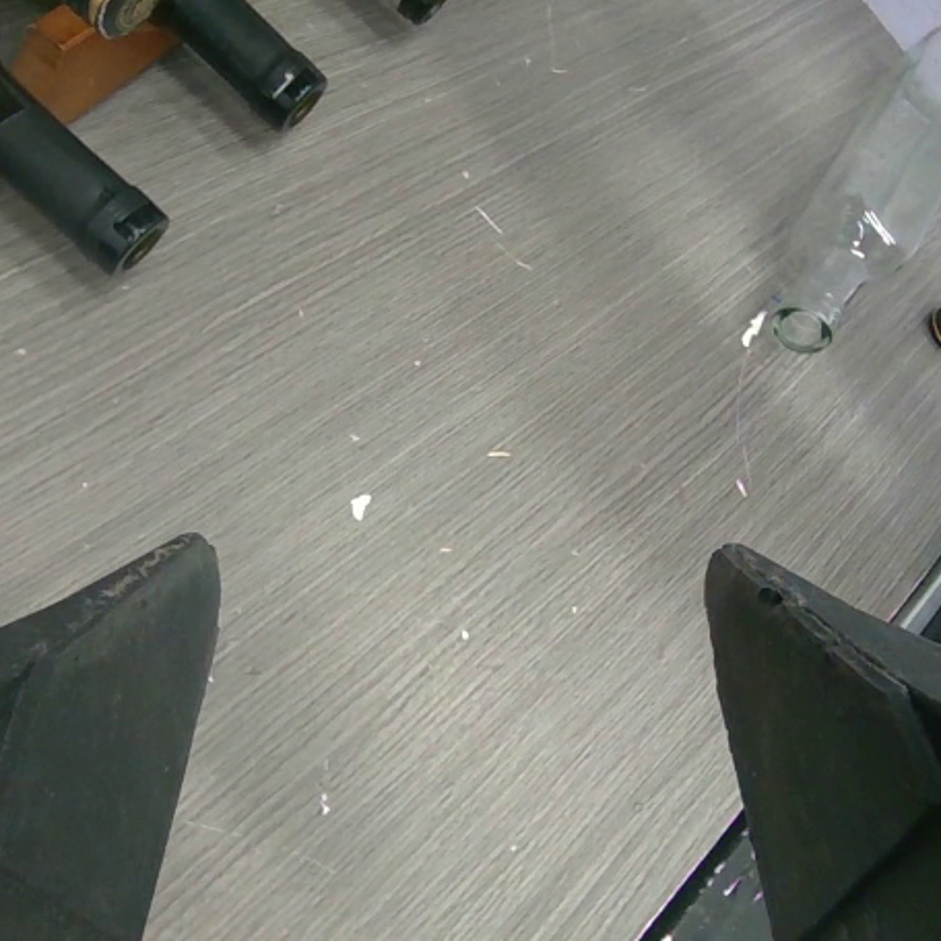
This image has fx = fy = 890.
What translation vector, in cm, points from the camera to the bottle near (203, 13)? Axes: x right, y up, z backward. -10.2, 16.6, -33.6
